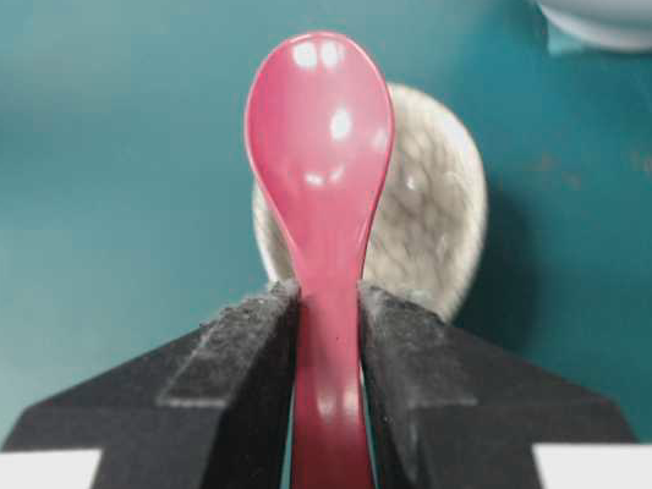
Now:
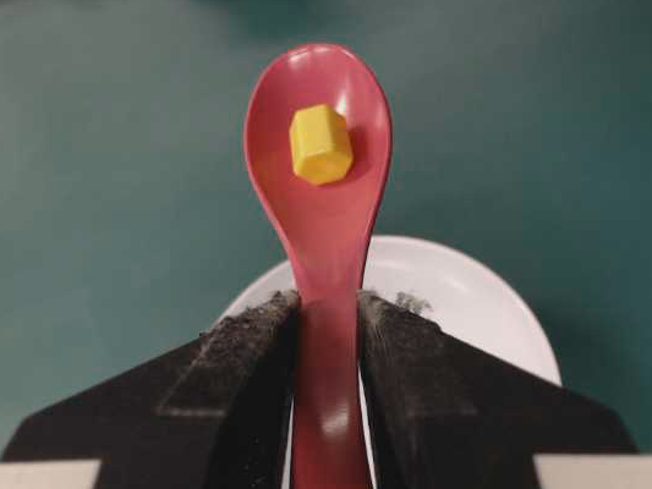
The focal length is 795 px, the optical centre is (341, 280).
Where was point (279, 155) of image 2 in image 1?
moved
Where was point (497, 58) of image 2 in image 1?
out of view
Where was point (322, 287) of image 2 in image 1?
moved
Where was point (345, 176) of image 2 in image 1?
moved
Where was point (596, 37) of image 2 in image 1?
out of view
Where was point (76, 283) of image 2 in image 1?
out of view
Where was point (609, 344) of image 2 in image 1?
out of view
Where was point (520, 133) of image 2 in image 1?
out of view
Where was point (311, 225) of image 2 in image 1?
moved
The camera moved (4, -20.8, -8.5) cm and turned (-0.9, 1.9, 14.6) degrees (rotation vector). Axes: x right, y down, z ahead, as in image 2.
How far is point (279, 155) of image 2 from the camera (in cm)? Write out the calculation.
In image 1: it moved, so can't triangulate
Depth ~ 18.3 cm
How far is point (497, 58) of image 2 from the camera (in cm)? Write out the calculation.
In image 1: out of view, so can't triangulate
Depth ~ 45.4 cm
